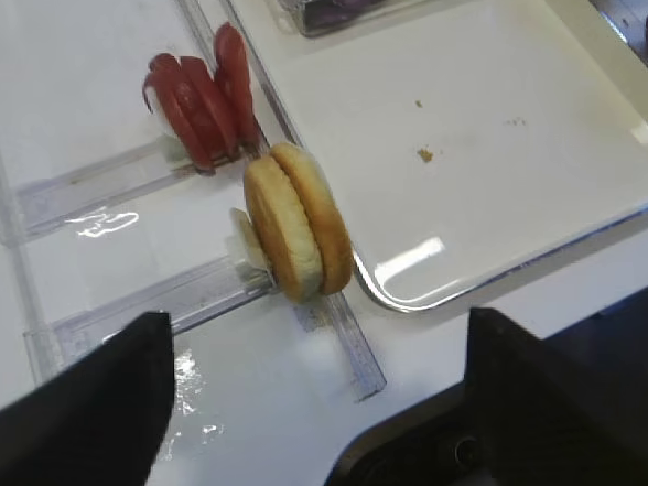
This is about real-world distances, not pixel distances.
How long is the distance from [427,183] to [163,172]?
0.18 meters

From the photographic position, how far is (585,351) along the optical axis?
1.092 ft

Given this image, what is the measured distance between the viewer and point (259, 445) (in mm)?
312

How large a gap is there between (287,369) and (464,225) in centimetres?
14.9

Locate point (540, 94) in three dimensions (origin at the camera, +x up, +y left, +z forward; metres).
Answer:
(0.110, -0.160, 0.400)

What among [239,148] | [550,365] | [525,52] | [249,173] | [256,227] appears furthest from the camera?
[525,52]

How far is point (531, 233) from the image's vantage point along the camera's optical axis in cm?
36.0

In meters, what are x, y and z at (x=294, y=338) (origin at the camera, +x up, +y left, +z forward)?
(-0.059, 0.018, 0.334)

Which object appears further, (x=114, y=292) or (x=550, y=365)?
(x=114, y=292)

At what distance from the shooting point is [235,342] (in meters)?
0.33

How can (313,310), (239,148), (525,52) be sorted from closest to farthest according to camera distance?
(313,310) < (239,148) < (525,52)

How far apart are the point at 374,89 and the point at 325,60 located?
0.05 m

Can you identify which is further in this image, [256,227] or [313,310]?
[313,310]

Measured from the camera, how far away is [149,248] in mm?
352

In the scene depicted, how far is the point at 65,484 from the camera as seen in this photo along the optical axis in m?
0.07

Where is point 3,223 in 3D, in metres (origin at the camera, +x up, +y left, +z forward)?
(0.013, 0.212, 0.357)

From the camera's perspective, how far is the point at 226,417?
31.7cm

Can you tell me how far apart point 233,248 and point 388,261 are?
0.10 m

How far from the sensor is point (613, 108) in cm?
39.8

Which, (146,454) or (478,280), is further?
(478,280)

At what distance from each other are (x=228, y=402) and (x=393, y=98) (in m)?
0.24

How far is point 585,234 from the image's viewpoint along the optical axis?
0.36m

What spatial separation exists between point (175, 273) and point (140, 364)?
0.25m
